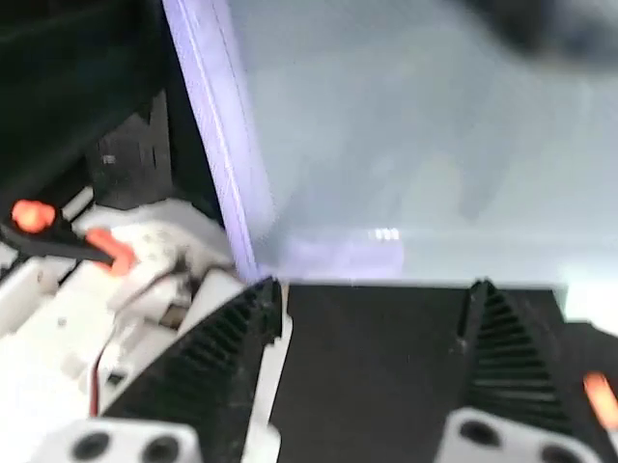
From the look of it, the point at (427, 419) is 0.245 m from the camera.
The depth at the point at (526, 182) is 0.155 m.
Relative to the camera, the point at (266, 110) sits at a depth of 0.152 m.
The point at (165, 303) appears at a camera distance of 0.181 m.
Along the camera's viewing axis, the point at (82, 247) is 0.169 m out.
The distance from the camera to the point at (407, 181) is 0.160 m.
The point at (455, 149) has a depth from the camera of 0.151 m.
